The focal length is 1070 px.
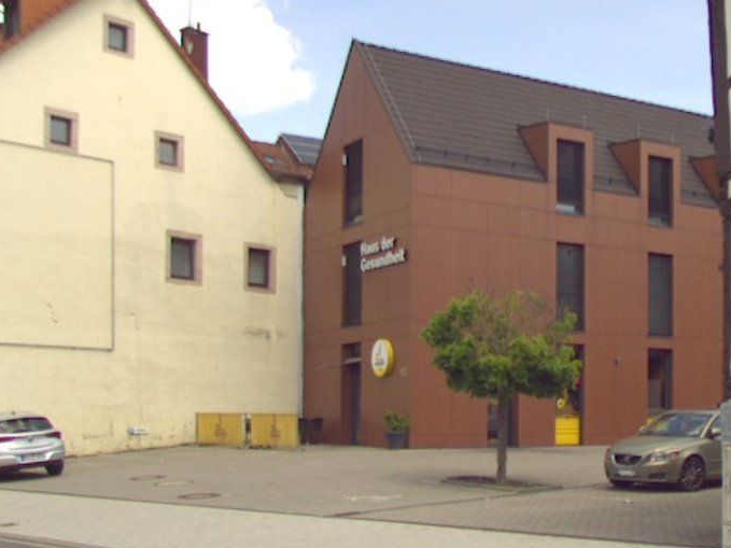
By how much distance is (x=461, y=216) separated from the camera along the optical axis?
29590 millimetres

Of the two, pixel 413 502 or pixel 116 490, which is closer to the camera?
pixel 413 502

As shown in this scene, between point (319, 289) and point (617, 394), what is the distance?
975 centimetres

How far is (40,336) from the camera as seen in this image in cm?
2957

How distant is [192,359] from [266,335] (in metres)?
2.70

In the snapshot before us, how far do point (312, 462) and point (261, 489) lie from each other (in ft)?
20.2

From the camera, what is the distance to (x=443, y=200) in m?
29.4

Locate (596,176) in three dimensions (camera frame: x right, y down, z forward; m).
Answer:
(7.25, -2.98, 33.44)

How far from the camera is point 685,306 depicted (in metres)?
33.0

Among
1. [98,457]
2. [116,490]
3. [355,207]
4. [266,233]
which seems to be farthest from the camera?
[266,233]

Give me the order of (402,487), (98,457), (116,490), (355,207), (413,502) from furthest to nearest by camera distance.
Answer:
(355,207)
(98,457)
(116,490)
(402,487)
(413,502)

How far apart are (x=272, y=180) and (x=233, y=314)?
4704mm

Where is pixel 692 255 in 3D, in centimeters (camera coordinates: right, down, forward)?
(1037, -60, 3341)

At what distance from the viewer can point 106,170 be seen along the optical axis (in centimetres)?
3139

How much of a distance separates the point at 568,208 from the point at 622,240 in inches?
81.6

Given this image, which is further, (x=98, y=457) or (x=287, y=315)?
(x=287, y=315)

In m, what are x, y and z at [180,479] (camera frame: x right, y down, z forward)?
(-4.23, 4.63, 24.99)

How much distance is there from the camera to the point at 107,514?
19180 millimetres

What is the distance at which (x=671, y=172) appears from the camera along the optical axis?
110 feet

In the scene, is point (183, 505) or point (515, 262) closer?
point (183, 505)

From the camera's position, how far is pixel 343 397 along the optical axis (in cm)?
3212

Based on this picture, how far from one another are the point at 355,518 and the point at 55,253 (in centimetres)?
1599

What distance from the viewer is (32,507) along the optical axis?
68.4ft
